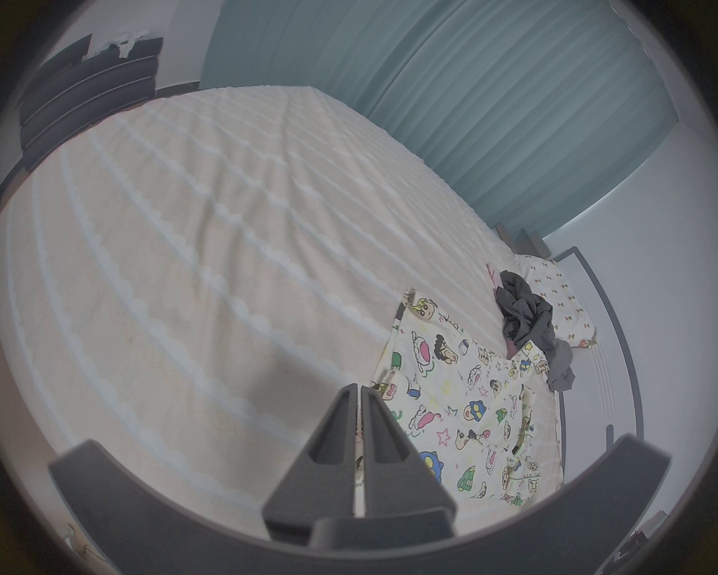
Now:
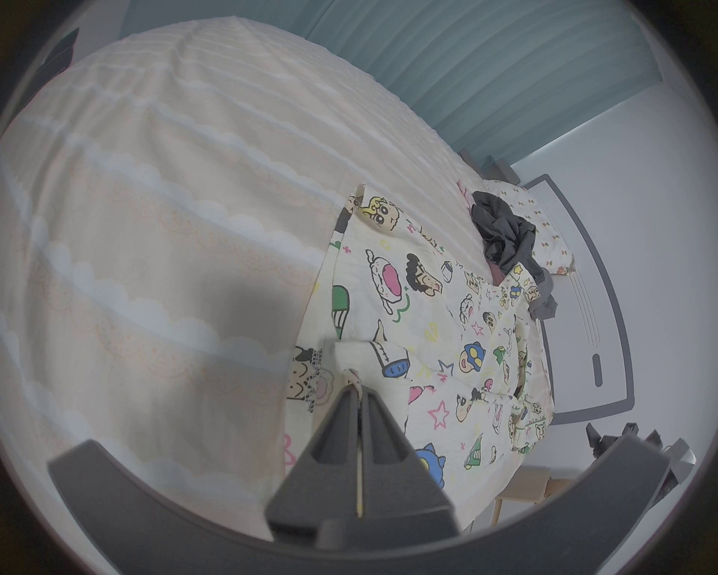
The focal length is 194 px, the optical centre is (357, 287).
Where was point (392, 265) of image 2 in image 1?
[426, 342]
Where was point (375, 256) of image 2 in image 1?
[416, 336]
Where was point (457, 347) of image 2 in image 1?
[462, 400]
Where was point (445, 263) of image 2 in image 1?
[463, 341]
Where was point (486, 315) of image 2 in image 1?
[493, 382]
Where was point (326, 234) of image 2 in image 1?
[391, 319]
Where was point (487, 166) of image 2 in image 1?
[520, 239]
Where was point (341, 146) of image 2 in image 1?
[401, 251]
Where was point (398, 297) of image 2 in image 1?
[427, 362]
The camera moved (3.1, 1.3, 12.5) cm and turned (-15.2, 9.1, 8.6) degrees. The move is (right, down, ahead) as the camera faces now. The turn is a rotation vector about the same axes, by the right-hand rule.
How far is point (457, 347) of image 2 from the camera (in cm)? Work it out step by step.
Match in image 1: (462, 400)
Lens distortion: too large to triangulate
Depth by eye ≈ 18.6 cm
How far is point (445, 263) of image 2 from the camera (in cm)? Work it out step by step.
Match in image 1: (463, 341)
Lens distortion: too large to triangulate
Depth by eye ≈ 25.7 cm
